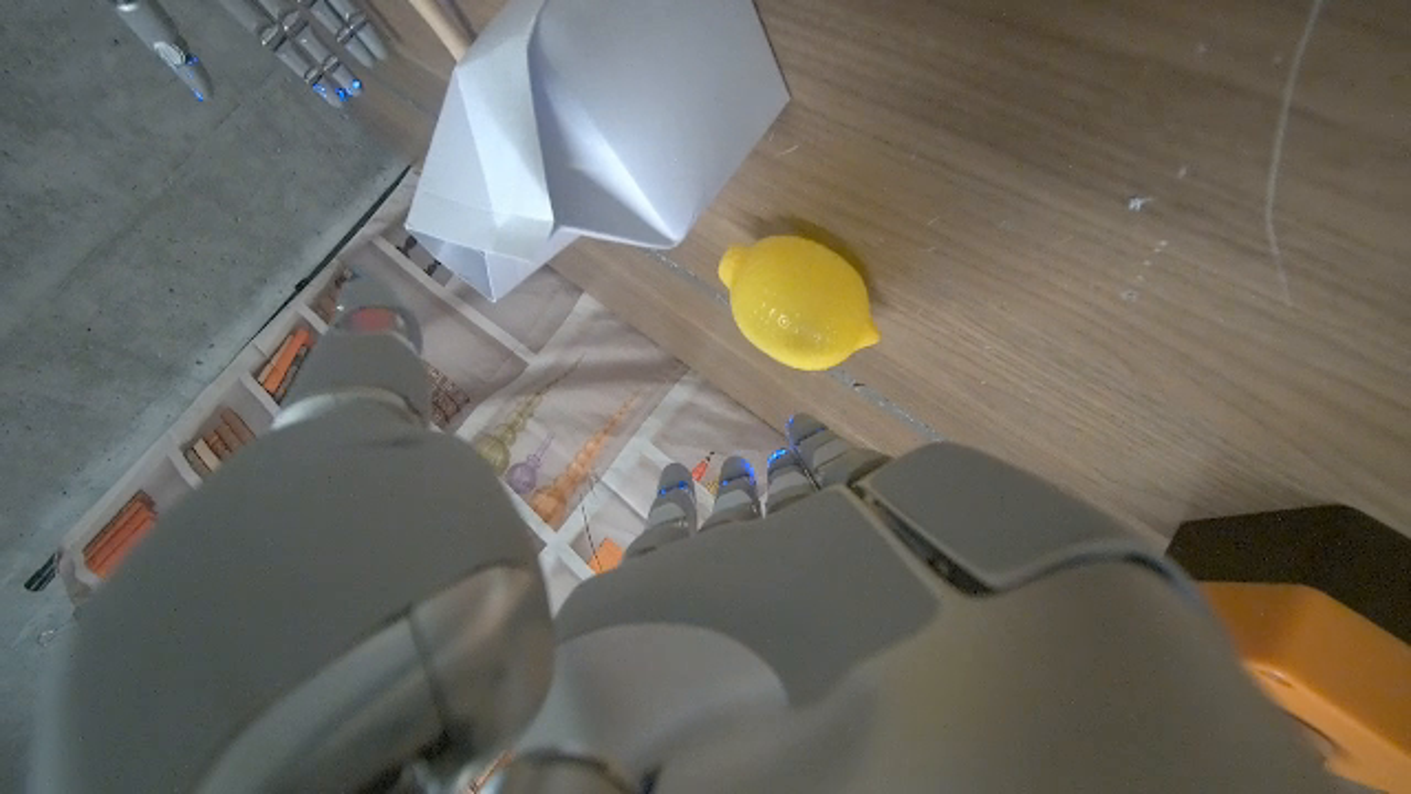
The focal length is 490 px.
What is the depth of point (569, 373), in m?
0.708
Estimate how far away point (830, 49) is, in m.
0.168
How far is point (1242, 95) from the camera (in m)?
0.111
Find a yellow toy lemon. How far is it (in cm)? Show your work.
Position in the image: (796, 287)
Edges: (738, 322), (860, 279)
Apparent span = sqrt((860 - 738)**2 + (322 - 279)**2) = 129 px
Actual span ~ 6.3 cm
Distance = focal length * actual span / apparent span = 490 * 6.3 / 129 = 23.9 cm
